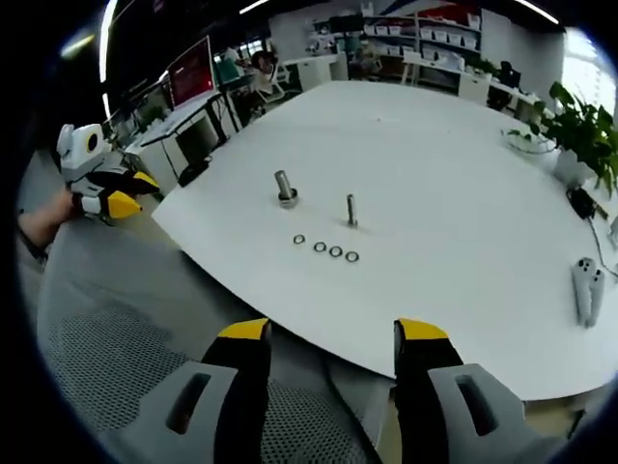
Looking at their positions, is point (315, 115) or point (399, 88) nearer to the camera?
point (315, 115)

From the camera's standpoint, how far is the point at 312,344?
0.721 feet

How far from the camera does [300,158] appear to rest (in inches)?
17.98

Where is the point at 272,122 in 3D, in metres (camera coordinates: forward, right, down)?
(0.653, -0.192, -0.399)

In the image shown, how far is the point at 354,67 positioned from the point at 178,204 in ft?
14.370

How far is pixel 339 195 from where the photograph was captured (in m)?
0.359

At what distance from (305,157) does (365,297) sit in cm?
34.9

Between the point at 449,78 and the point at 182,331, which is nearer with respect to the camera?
the point at 182,331

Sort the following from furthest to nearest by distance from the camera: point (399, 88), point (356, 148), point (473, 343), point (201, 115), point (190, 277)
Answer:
point (201, 115) → point (399, 88) → point (356, 148) → point (190, 277) → point (473, 343)

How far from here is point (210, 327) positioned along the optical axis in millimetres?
247

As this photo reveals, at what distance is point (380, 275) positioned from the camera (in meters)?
0.257

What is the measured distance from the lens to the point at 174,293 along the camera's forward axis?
0.940 feet

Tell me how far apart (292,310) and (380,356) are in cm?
12.4

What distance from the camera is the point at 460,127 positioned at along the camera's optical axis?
0.498 metres

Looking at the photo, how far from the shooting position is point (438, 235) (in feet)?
0.918

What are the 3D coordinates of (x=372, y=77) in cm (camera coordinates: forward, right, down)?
(344.0, 102.2, -334.9)

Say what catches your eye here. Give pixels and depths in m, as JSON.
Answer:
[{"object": "threaded stud", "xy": [352, 210], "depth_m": 0.288}]

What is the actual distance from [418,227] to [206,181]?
0.523 m
